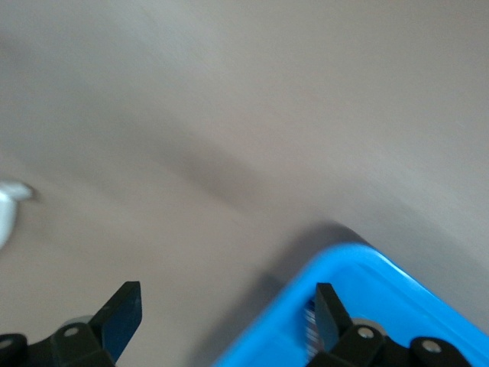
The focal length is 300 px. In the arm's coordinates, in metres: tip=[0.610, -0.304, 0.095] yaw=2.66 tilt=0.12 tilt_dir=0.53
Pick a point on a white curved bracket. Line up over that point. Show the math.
White curved bracket: pixel (14, 191)
Going straight down, the gripper lands at: (242, 236)
Error right in the image ≈ -0.196 m
Error up in the image ≈ 0.044 m
Image right, in the arm's axes = (cos(yaw), sin(yaw)) = (cos(2.66), sin(2.66)) = (-0.886, 0.463)
Image up, in the arm's axes = (-sin(yaw), cos(yaw)) = (-0.463, -0.886)
Move = error right × image right + error up × image up = -0.196 × (-0.886, 0.463) + 0.044 × (-0.463, -0.886) = (0.153, -0.130) m
Target = tip + move = (0.610, -0.304) + (0.153, -0.130) = (0.763, -0.434) m
Distance to move = √(0.153² + (-0.130)²) = 0.201 m
Lined up before the move (within 0.02 m)? 0.201 ≥ 0.02, so no
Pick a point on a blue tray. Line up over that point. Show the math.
Blue tray: pixel (374, 290)
Going straight down, the gripper lands at: (242, 236)
Error right in the image ≈ 0.118 m
Error up in the image ≈ -0.050 m
Image right, in the arm's axes = (cos(yaw), sin(yaw)) = (cos(2.66), sin(2.66)) = (-0.886, 0.463)
Image up, in the arm's axes = (-sin(yaw), cos(yaw)) = (-0.463, -0.886)
Move = error right × image right + error up × image up = 0.118 × (-0.886, 0.463) + (-0.050) × (-0.463, -0.886) = (-0.081, 0.099) m
Target = tip + move = (0.610, -0.304) + (-0.081, 0.099) = (0.529, -0.205) m
Distance to move = √((-0.081)² + 0.099²) = 0.128 m
Lined up before the move (within 0.02 m)? 0.128 ≥ 0.02, so no
